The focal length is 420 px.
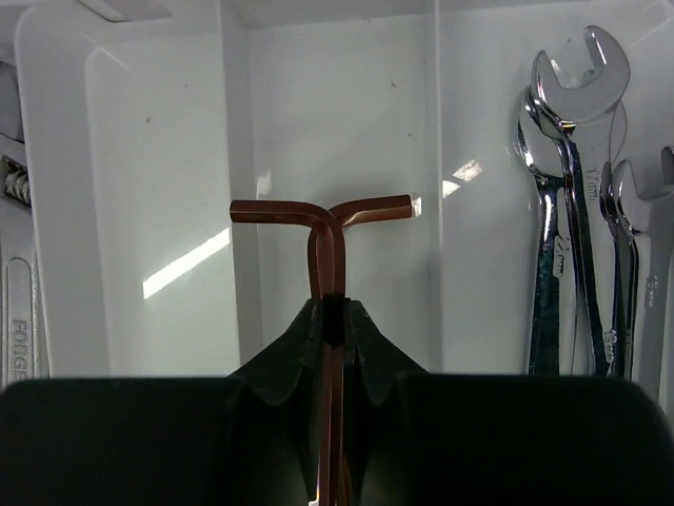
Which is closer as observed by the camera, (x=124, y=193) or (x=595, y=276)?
(x=595, y=276)

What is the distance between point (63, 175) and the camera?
180 mm

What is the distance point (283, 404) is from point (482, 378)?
1.58 inches

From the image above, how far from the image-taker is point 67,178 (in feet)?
0.60

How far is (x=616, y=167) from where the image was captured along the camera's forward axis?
164 mm

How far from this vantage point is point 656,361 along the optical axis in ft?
0.55

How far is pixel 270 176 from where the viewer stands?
18.6 centimetres

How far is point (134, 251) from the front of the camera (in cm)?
19.6

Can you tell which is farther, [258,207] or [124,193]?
[124,193]

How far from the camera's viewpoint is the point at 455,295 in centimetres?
18.2

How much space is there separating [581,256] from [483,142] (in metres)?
0.06

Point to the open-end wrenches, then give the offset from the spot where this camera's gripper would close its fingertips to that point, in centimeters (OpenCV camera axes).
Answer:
(558, 212), offset (9.2, -3.7, 2.0)

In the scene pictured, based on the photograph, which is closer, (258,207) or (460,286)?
(258,207)

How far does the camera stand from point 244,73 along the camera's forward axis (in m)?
0.18

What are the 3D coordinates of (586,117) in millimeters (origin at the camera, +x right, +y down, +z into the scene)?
(98, -52, 159)

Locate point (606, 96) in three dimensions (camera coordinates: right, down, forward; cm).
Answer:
(10.5, -6.0, 15.8)

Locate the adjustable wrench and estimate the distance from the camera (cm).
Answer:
(16,285), 20.1 cm

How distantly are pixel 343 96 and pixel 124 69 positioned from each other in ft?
0.34

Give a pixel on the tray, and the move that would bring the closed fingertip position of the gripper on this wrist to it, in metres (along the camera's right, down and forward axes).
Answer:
[237,158], offset (-0.043, -0.062, 0.036)

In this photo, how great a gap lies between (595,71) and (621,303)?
93 mm
